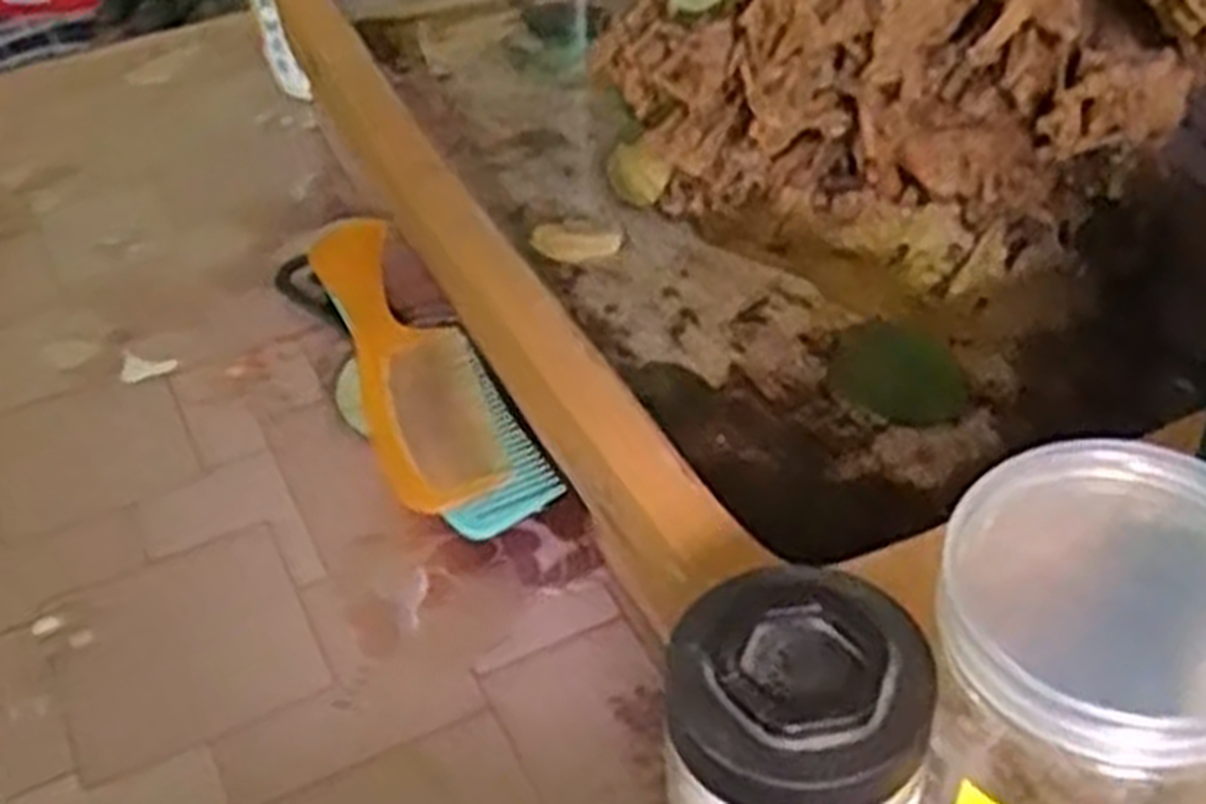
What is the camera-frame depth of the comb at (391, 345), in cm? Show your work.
Edge pixels: (354, 217), (459, 508)
Actual size parallel to the image plane ≈ 12.9 cm
Size in pixels = sqrt((459 - 354)^2 + (508 - 217)^2) = 309 px
Focal length ≈ 1390 px
Depth = focal length * actual size / size in pixels = 1390 * 12.9 / 309 = 58.0 cm
